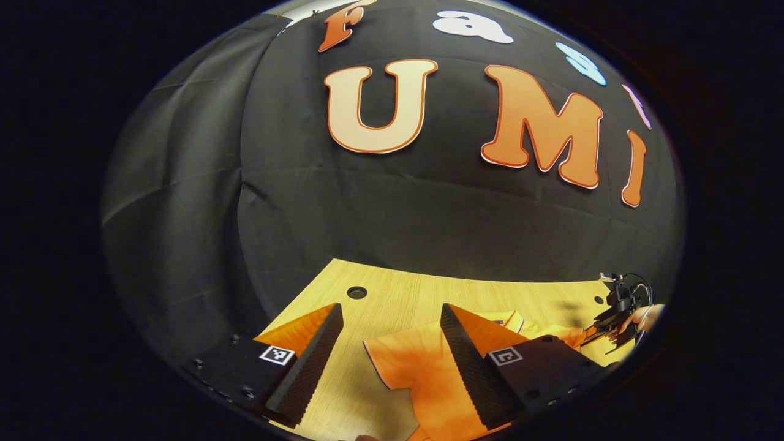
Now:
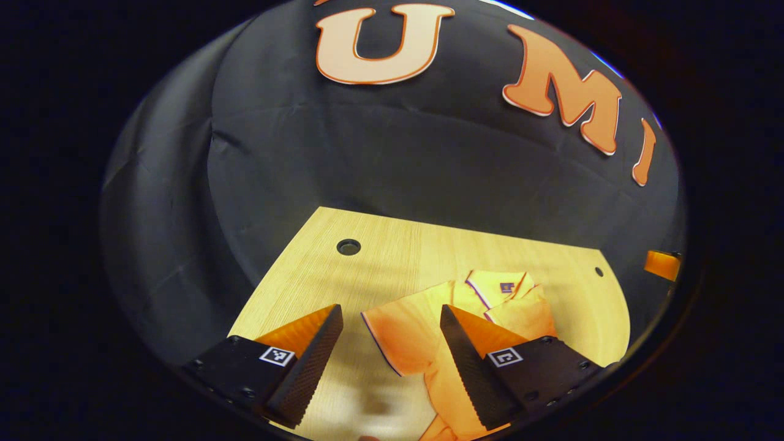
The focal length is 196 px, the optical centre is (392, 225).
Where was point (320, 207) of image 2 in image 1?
[334, 259]
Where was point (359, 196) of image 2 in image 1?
[368, 250]
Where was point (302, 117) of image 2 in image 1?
[319, 181]
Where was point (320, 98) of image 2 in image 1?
[333, 162]
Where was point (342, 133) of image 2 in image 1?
[353, 197]
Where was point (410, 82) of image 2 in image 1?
[405, 151]
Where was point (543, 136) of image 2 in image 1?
[522, 187]
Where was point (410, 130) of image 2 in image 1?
[407, 195]
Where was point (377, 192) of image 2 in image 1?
[383, 247]
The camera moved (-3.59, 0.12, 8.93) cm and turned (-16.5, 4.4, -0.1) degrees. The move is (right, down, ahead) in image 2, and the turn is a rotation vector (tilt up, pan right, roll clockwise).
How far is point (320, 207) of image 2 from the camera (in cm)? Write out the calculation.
Same point in image 1: (334, 259)
Lens distortion: small
Corrected for the turn = (334, 259) rotated by (16.5, -4.4, 0.1) degrees = (318, 202)
Parallax in y = 202 - 207 = -5 px, too small to triangulate
Estimated depth ≈ 53.6 cm
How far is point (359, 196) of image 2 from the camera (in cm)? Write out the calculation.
Same point in image 1: (368, 250)
Lens distortion: small
Corrected for the turn = (368, 250) rotated by (16.5, -4.4, 0.1) degrees = (352, 193)
Parallax in x = 352 - 359 = -7 px, too small to triangulate
Estimated depth ≈ 51.7 cm
